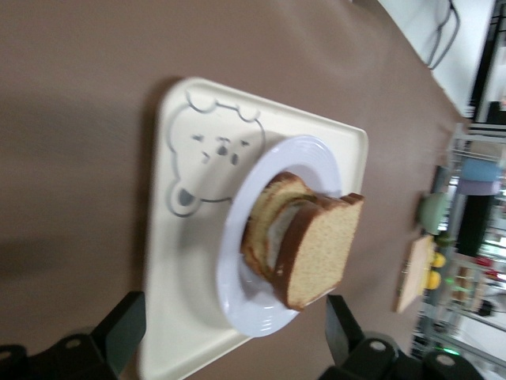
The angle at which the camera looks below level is 40°.
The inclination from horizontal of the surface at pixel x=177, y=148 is 1°.
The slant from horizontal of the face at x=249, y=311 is 13°.
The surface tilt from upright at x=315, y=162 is 73°.
